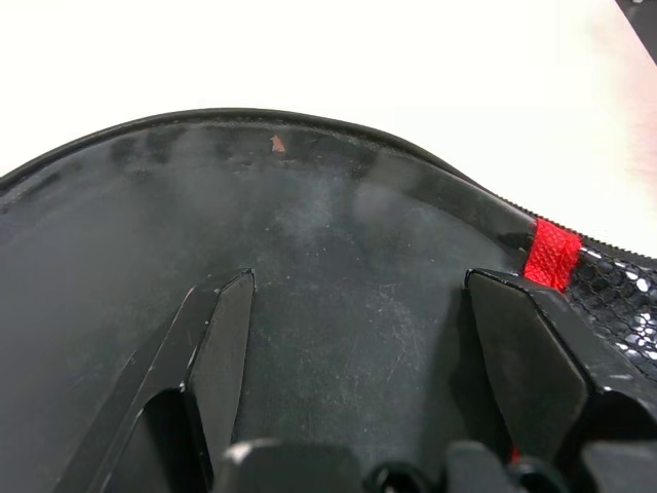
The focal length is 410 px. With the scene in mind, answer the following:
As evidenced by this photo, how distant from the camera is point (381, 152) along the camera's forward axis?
12.9cm

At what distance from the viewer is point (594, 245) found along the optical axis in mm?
104

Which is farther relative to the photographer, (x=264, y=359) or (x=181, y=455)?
(x=264, y=359)

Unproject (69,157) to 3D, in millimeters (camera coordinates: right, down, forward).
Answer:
(-81, -29, 127)

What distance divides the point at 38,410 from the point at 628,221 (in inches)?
6.86

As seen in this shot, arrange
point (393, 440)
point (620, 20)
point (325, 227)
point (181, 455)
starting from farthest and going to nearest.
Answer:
point (620, 20)
point (325, 227)
point (393, 440)
point (181, 455)

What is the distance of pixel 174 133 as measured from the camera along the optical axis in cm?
13.3

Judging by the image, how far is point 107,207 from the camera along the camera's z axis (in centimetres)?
12.3

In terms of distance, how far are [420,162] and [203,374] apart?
9.1 cm

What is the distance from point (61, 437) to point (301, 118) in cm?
10.9

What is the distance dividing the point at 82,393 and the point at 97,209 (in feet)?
0.184

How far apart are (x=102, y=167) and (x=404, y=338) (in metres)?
0.107

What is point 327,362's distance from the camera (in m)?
0.098

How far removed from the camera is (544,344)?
2.67 inches

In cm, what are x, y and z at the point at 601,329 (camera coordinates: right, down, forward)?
(6.7, 1.9, 9.8)

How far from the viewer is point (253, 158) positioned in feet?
0.435

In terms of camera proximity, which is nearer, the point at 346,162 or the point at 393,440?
the point at 393,440

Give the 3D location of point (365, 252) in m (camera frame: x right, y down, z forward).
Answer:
(0.011, 0.001, 0.115)

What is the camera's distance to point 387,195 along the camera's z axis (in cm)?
12.4

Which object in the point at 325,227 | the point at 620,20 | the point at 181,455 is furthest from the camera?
the point at 620,20

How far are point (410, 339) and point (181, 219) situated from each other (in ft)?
0.244

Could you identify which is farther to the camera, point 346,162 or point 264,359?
point 346,162

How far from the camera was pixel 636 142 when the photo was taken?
15.8 cm
